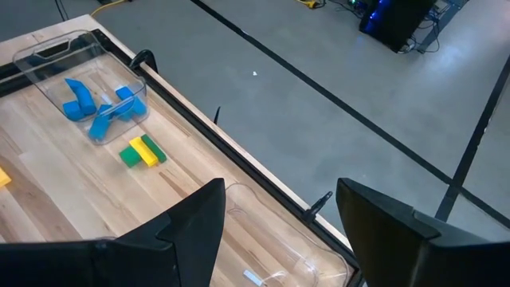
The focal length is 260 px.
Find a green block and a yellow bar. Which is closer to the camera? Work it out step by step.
Green block: at (160, 155), depth: about 57.8 cm
Yellow bar: at (4, 178), depth: about 50.6 cm
Depths: 50.6 < 57.8
Closer: yellow bar
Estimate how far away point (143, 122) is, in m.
0.636
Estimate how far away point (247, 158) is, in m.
0.617
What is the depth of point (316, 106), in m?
1.995
